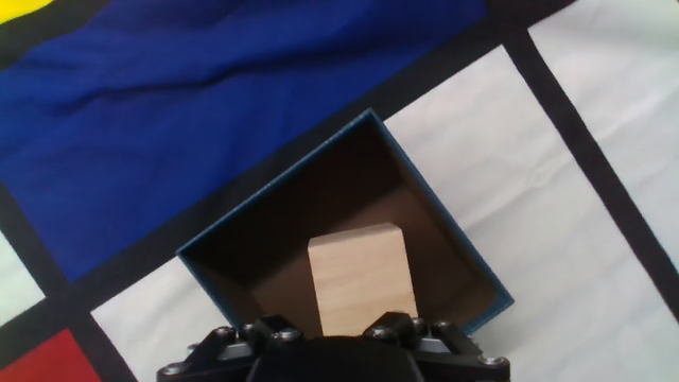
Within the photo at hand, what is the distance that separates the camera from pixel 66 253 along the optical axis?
35.1 cm

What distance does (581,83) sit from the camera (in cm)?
36.1

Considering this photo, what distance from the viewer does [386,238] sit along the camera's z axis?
11.80 inches

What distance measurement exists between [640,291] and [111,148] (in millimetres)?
408

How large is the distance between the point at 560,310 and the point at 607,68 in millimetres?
185

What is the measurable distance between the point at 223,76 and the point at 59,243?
0.170 metres

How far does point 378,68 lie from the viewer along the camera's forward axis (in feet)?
1.168

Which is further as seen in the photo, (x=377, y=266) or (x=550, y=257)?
(x=550, y=257)

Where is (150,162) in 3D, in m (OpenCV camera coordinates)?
(-0.141, -0.017, 0.353)

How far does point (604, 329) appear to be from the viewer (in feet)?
1.192

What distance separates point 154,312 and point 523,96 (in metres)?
0.317

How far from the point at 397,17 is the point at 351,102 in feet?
0.228

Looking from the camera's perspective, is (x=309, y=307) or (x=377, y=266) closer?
(x=377, y=266)

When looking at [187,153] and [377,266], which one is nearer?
[377,266]

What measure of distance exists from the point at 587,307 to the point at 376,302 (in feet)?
0.577

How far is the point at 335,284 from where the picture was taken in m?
0.299

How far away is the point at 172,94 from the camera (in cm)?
35.2

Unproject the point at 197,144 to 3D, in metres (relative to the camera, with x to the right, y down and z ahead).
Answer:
(-0.107, -0.031, 0.354)

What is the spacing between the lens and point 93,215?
1.154 feet

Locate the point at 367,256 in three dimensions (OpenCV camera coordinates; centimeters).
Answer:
(1.5, 4.4, 30.0)

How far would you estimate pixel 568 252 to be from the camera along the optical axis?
0.362 meters
